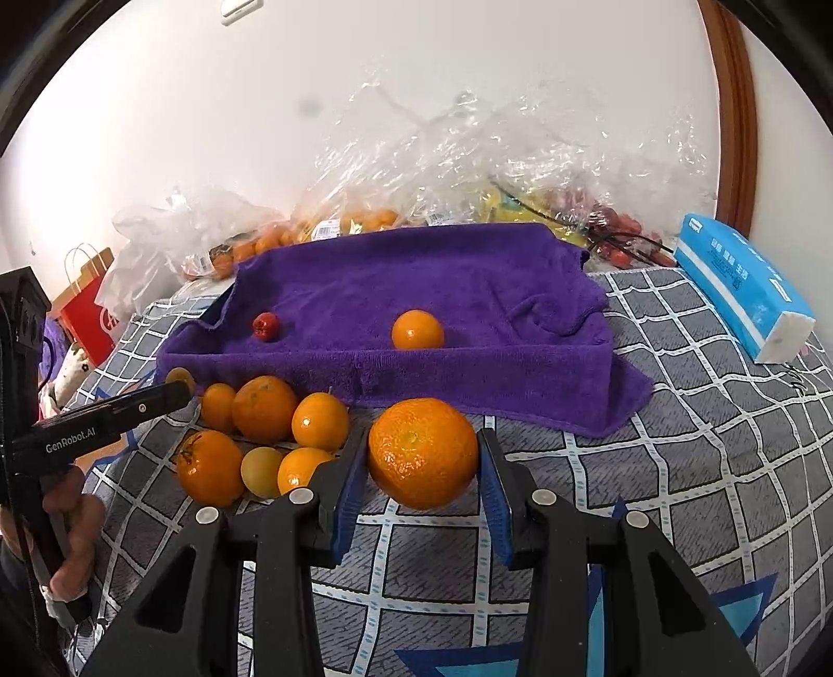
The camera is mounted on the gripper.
Input: With the gripper camera view in mind, would the large orange at (420, 445) be wider than 7 centimeters?
Output: no
Input: Does moving the purple towel at (527, 351) to where the large orange at (420, 445) is mean moving it farther from the camera or closer to the camera?
Output: closer
